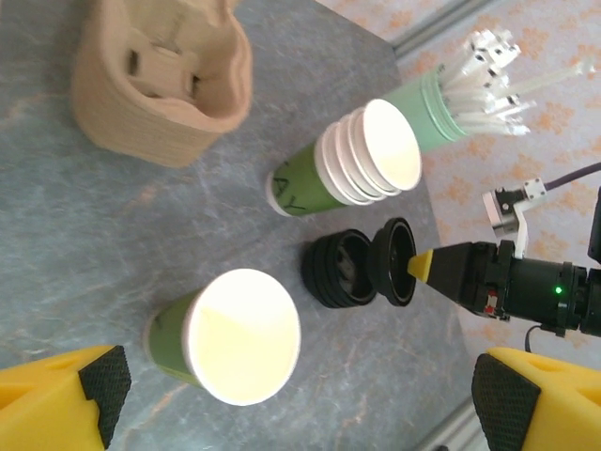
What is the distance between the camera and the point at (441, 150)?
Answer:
76.9 centimetres
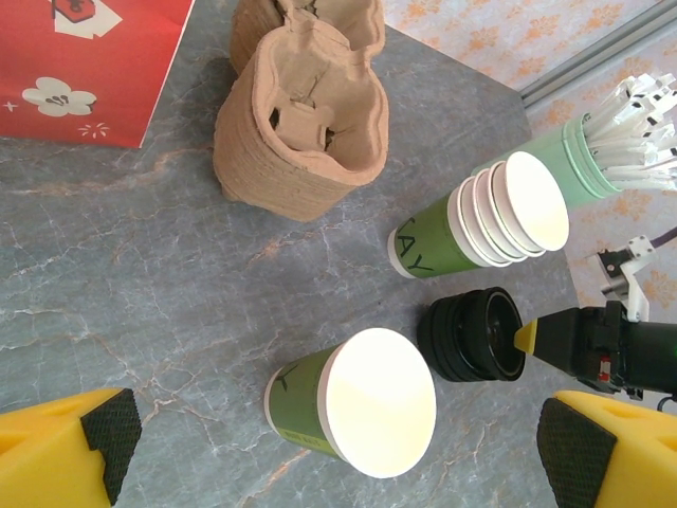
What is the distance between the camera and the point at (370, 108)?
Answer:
31.2 centimetres
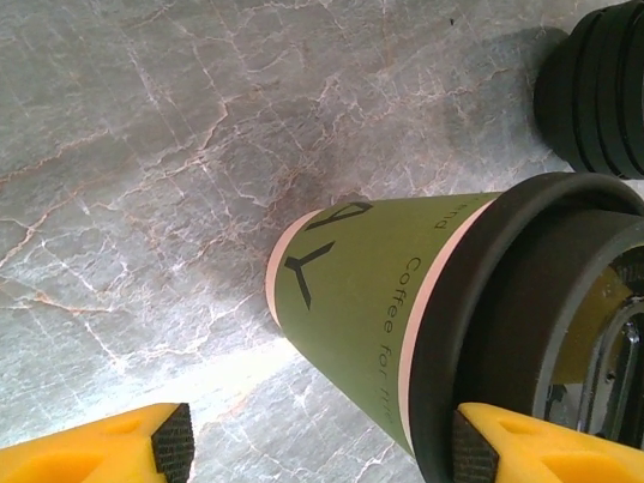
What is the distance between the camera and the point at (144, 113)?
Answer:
15.8 centimetres
